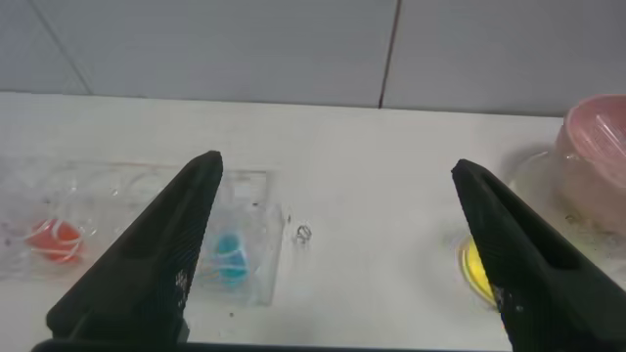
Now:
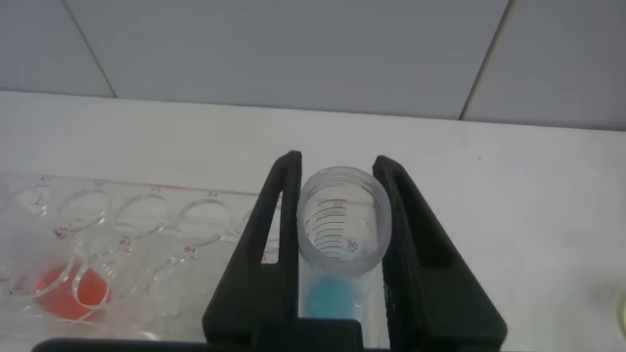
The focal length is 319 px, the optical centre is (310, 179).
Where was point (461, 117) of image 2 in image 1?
[380, 106]
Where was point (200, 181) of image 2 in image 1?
[158, 160]
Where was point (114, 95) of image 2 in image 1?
[90, 90]
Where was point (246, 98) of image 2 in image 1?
[201, 91]
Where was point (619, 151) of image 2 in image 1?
[501, 131]
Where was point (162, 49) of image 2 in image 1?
[127, 52]
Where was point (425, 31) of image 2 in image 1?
[336, 36]
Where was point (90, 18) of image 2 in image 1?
[64, 26]
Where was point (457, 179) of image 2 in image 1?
[364, 155]
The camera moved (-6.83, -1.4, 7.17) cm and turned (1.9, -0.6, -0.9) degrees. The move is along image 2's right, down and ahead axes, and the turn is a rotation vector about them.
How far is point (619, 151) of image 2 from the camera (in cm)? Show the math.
In image 1: (501, 131)
Lens distortion: small
Without the rotation = (501, 131) rotated by (-1.9, 0.6, 0.9) degrees = (505, 145)
Disparity in x = 505 - 619 = -114 px
Pixels from centre = 505 - 310 = 195 px
Depth = (focal length · move right - pixels from centre · move ahead) / disparity = (319 · (-6.83) - 195 · 7.17) / (-114) = (-2178.77 - 1398.15) / (-114) = -3576.92 / (-114) = 31.4 cm
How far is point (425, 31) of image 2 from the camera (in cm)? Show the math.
In image 1: (336, 36)
Lens distortion: small
Without the rotation = (336, 36) rotated by (-1.9, 0.6, 0.9) degrees = (341, 49)
Disparity in x = 341 - 425 = -84 px
Pixels from centre = 341 - 310 = 31 px
Depth = (focal length · move right - pixels from centre · move ahead) / disparity = (319 · (-6.83) - 31 · 7.17) / (-84) = (-2178.77 - 222.27) / (-84) = -2401.04 / (-84) = 28.6 cm
